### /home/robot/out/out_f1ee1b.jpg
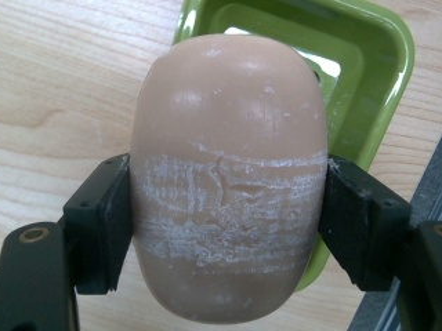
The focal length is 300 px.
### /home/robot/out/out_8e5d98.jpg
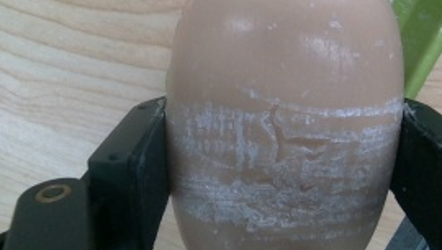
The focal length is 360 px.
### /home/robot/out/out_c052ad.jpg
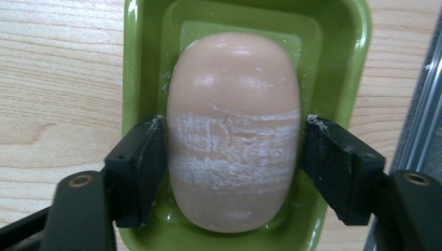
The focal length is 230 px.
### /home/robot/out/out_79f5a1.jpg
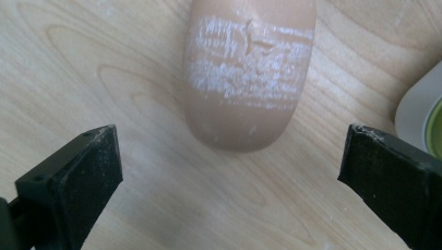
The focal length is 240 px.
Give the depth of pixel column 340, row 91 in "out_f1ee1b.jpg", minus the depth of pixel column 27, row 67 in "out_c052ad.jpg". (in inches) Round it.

1in

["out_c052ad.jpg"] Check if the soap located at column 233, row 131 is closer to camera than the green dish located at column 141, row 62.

Yes

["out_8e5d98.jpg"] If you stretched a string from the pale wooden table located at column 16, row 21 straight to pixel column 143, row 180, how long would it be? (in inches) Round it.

5in

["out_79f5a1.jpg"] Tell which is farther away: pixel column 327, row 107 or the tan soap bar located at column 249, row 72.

Pixel column 327, row 107

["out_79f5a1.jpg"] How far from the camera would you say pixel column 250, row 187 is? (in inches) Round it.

6in

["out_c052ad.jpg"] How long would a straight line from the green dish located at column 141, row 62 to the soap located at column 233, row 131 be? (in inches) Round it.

2in

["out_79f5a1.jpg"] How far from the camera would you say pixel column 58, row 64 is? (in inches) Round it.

5in

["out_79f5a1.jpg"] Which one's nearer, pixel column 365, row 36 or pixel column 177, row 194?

Pixel column 365, row 36

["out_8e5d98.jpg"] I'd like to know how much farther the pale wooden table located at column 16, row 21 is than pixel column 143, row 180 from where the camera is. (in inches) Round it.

4in

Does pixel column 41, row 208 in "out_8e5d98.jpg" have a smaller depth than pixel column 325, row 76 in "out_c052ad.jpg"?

Yes

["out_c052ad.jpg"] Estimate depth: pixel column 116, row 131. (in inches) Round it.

5in

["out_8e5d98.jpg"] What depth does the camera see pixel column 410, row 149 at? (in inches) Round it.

3in

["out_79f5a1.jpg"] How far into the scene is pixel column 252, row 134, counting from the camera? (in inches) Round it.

4in

